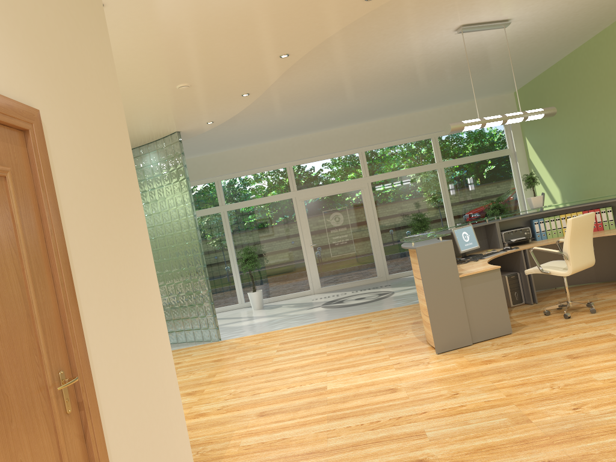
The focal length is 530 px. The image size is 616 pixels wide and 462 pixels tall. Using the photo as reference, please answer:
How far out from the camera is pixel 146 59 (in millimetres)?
5098

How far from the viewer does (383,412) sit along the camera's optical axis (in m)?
4.01

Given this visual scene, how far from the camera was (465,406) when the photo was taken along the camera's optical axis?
3.80 metres

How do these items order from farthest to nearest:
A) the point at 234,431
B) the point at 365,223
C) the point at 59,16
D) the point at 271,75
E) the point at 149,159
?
the point at 365,223
the point at 149,159
the point at 271,75
the point at 234,431
the point at 59,16

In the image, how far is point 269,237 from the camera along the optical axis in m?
12.0

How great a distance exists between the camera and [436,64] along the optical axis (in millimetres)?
7950

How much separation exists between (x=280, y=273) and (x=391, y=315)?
15.2 feet

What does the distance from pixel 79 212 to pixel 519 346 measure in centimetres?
416

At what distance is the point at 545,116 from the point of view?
21.8ft

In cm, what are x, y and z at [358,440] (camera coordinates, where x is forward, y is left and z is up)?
(359, -34, -141)

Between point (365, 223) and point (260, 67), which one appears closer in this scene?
point (260, 67)

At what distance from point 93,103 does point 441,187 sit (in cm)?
997

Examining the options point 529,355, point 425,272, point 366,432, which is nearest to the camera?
point 366,432

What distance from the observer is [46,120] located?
7.07ft

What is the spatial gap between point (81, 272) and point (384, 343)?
445 cm

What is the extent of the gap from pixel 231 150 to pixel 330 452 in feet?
30.0

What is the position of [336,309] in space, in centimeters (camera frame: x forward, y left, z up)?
(920, -49, -135)

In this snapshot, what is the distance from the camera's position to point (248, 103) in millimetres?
7470

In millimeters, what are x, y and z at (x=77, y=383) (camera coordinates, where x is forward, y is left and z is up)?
(1987, 859, -568)

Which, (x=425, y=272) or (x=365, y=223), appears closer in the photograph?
(x=425, y=272)

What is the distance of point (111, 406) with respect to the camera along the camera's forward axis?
2.23m

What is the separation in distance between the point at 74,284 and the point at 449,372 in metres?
3.46

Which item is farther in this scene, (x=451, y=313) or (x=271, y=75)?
(x=271, y=75)
